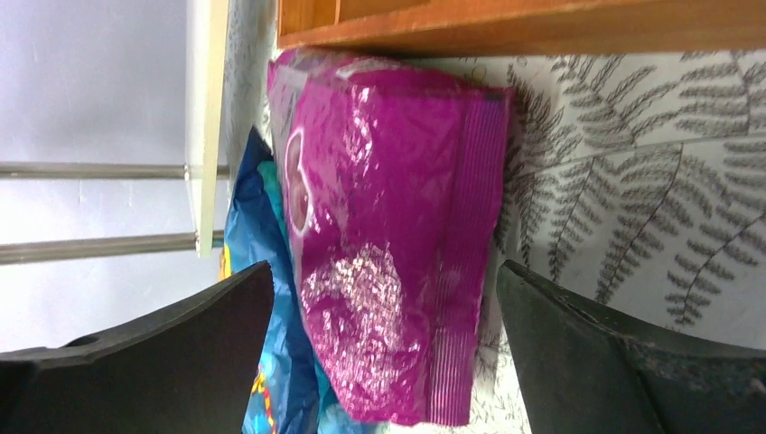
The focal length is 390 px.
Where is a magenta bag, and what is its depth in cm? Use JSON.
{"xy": [389, 131], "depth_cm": 10.9}
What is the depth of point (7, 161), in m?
0.519
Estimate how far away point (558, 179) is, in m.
0.135
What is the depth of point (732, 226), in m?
0.095
